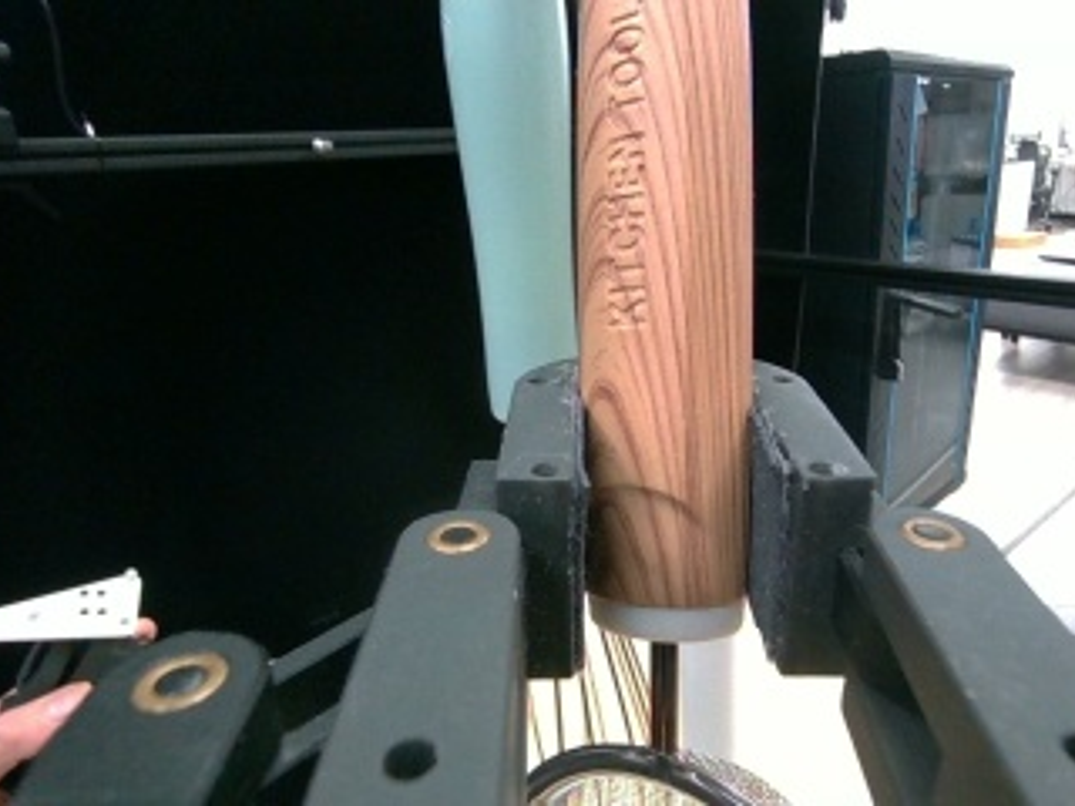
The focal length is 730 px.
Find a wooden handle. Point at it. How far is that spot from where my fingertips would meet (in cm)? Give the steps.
Where the fingertips would meet: at (670, 444), depth ≈ 11.2 cm
Wooden handle: at (663, 303), depth ≈ 9.1 cm
Ahead = object depth - fingertip depth = 9.1 - 11.2 = -2.1 cm
Right of the fingertips ≈ -0.2 cm
Down from the fingertips ≈ -1.9 cm
Distance = √(ahead² + right² + down²) = √((-2.1)² + (-0.2)² + (-1.9)²) = 2.8 cm
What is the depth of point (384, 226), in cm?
119.2
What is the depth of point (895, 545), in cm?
7.1
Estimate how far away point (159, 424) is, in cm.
105.9
